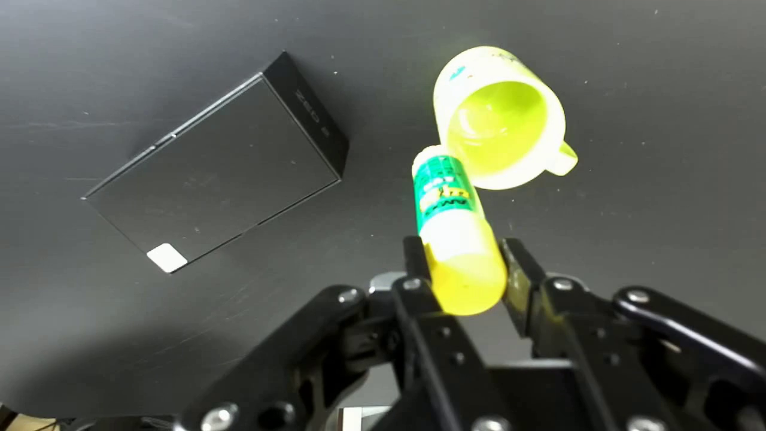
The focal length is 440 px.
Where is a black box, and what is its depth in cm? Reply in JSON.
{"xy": [221, 167], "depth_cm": 35.5}
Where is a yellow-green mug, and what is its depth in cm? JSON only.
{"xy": [499, 128], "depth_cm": 39.1}
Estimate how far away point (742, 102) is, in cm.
39.7
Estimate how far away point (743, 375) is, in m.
0.094
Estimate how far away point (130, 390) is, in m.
0.644
